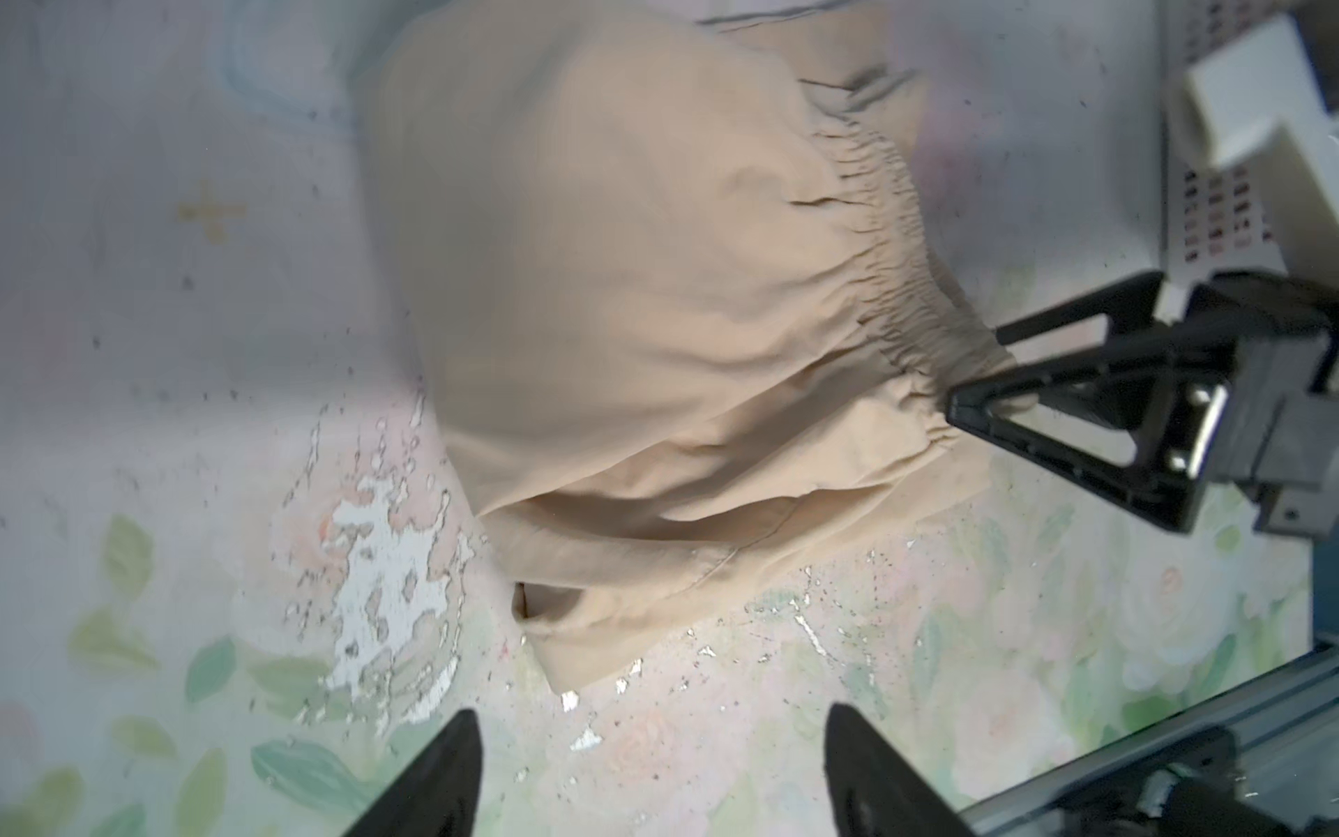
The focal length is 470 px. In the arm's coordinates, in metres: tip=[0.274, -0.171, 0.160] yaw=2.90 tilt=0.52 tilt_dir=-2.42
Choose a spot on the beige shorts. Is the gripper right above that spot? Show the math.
Beige shorts: pixel (653, 290)
Going straight down, the gripper lands at: (566, 575)
Offset right in the picture ≈ 0.031 m
Offset up in the picture ≈ 0.107 m
Picture right, in the arm's axes = (cos(yaw), sin(yaw)) = (cos(2.90), sin(2.90)) = (-0.971, 0.239)
Picture up, in the arm's axes = (-sin(yaw), cos(yaw)) = (-0.239, -0.971)
Move = offset right × picture right + offset up × picture up = 0.031 × (-0.971, 0.239) + 0.107 × (-0.239, -0.971) = (-0.056, -0.096) m
New position = tip + move = (0.274, -0.171) + (-0.056, -0.096) = (0.218, -0.267) m
Distance to move = √((-0.056)² + (-0.096)²) = 0.111 m
Lined up (within 0.02 m)? 0.111 ≥ 0.02, so no
